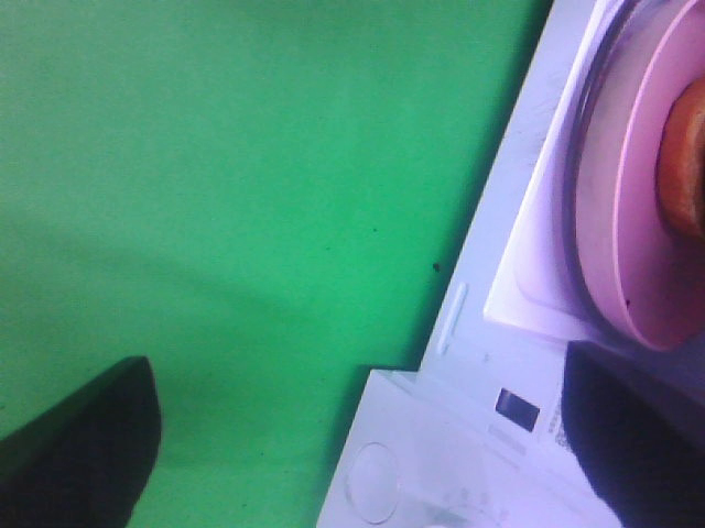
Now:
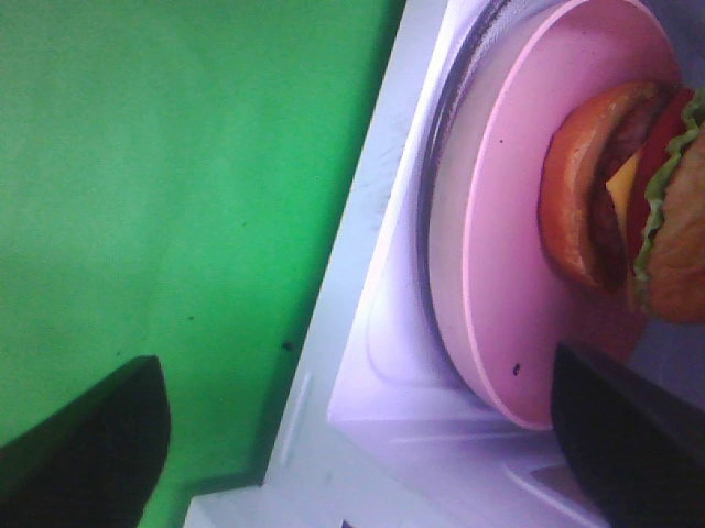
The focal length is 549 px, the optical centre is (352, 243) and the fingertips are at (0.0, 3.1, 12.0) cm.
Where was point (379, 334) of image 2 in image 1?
[525, 259]
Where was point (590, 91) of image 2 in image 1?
out of view
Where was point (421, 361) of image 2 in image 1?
[553, 289]
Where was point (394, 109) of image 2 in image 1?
[551, 68]
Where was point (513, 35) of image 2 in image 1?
[661, 11]
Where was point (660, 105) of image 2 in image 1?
out of view
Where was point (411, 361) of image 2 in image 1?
[546, 288]
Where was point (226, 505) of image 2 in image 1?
[398, 376]
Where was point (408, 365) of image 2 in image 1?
[544, 291]
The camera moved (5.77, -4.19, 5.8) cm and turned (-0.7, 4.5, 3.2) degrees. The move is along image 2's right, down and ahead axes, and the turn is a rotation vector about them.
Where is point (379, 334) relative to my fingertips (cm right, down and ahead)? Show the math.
Same point in image 1: (525, 259)
Lens distortion: small
Corrected for the turn = (525, 259) rotated by (0.7, -4.5, -3.2) degrees = (479, 244)
Disparity in x = 479 - 379 = 100 px
Pixels from centre = 479 - 352 = 127 px
Depth = (focal length · move right - pixels from centre · move ahead) / disparity = (549 · 5.77 - 127 · 5.8) / 100 = (3167.73 - 736.6) / 100 = 2431.13 / 100 = 24.3 cm
Right of the camera = (x - centre x) · depth / focal length = (379 - 352) · 24.3 / 549 = 1.2 cm
Down from the camera = (y - centre y) · depth / focal length = (334 - 243) · 24.3 / 549 = 4.0 cm
Offset = (right, down, depth) - fingertips = (1.2, 4.0, 24.3) - (0.0, 3.1, 12.0) = (1.2, 0.9, 12.3) cm
Between the fingers? no
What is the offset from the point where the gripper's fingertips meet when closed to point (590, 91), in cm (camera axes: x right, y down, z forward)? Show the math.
Same point in image 1: out of view, so can't triangulate
Depth ≈ 30.4 cm
Right of the camera ≈ 13.0 cm
Down from the camera ≈ -8.3 cm
Offset = (right, down, depth) - fingertips = (13.0, -8.3, 30.4) - (0.0, 3.1, 12.0) = (13.0, -11.4, 18.4) cm
Between the fingers? no
